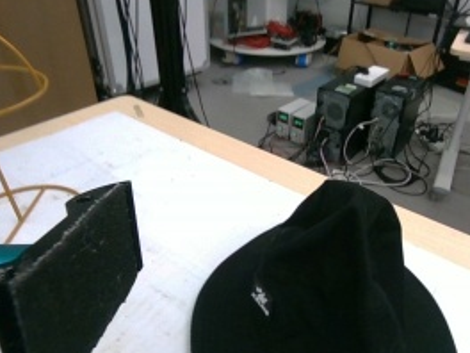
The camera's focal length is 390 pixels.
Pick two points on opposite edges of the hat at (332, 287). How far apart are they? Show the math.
Physical size ≈ 24.1 cm
Endpoints: (203, 287), (424, 287)
Size in pixels = 424 − 203 = 221 px
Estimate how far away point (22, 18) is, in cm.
176.5
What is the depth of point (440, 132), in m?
2.145
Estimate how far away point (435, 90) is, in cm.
281.6
